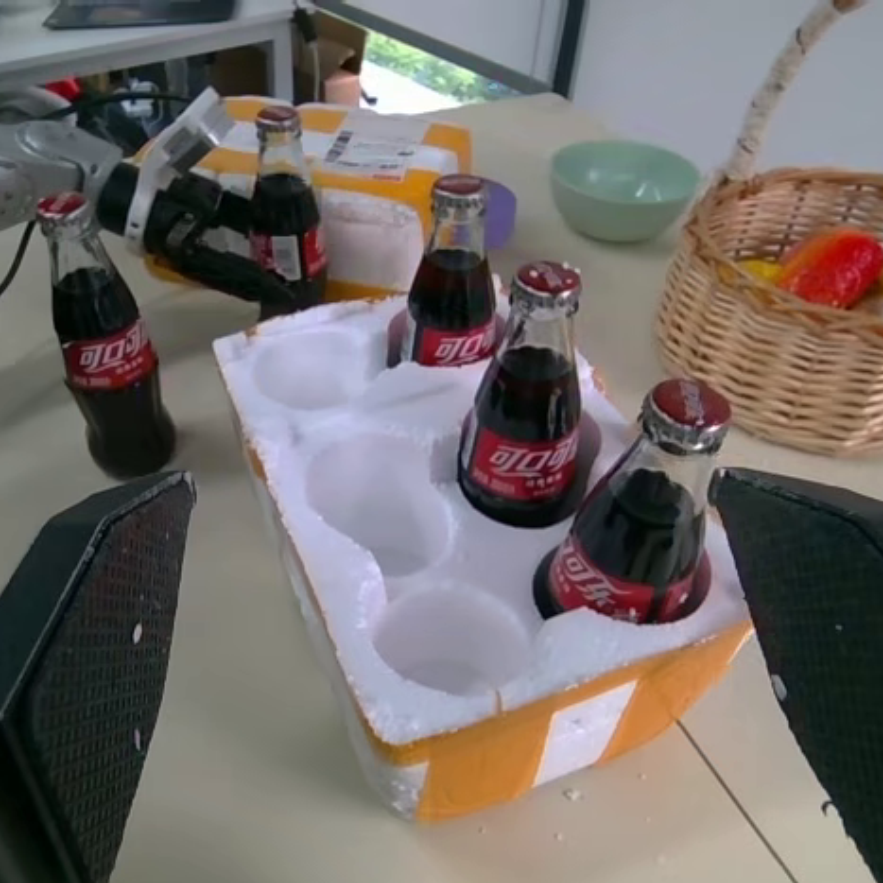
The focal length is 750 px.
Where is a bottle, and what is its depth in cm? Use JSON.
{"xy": [110, 358], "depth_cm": 39.7}
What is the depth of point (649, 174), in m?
0.683
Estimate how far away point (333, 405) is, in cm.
40.2
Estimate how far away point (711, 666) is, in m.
0.293
